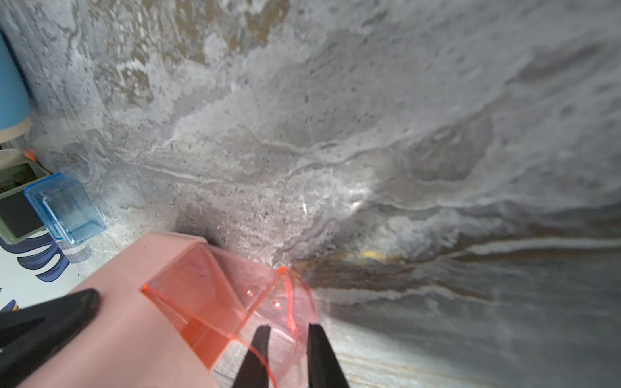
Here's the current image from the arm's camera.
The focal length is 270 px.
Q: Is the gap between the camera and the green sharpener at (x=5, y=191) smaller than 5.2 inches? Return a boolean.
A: false
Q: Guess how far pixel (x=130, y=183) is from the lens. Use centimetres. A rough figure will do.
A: Maybe 15 centimetres.
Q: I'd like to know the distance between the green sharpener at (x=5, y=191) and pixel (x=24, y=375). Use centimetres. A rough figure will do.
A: Around 28 centimetres, point to point.
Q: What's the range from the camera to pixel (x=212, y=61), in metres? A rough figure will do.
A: The camera is 0.08 metres from pixel (x=212, y=61).
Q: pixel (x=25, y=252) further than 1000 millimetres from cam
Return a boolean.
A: false
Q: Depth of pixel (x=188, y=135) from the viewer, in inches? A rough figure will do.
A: 4 inches, roughly.
